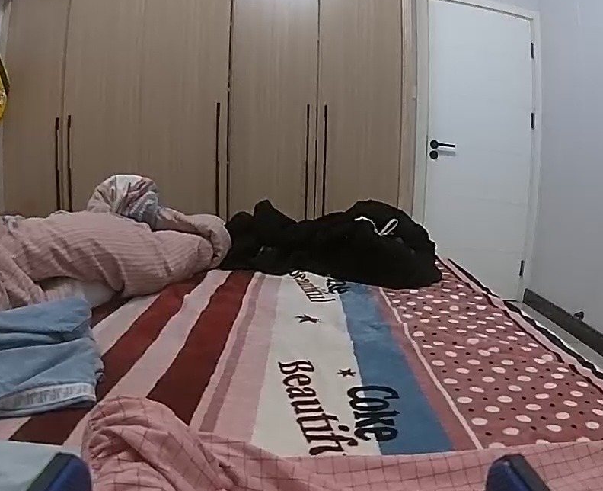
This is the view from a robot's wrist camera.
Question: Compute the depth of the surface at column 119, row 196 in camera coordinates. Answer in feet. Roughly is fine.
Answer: Approximately 4 ft.

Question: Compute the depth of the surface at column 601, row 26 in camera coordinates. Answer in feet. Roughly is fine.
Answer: Approximately 6 ft.

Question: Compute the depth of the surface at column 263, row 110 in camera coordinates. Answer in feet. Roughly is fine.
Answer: Approximately 7 ft.

